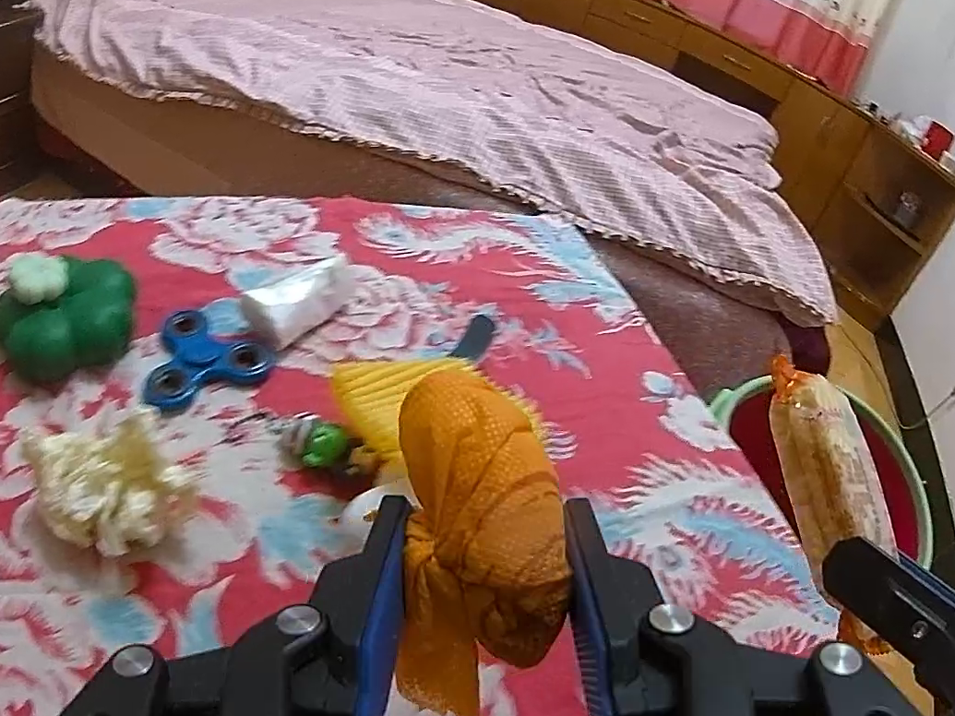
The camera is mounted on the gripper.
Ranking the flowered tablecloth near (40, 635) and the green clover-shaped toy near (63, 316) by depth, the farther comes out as the green clover-shaped toy.
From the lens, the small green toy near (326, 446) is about 25 centimeters away.
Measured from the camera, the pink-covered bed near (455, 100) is 86 centimeters away.
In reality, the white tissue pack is 4 centimeters wide.
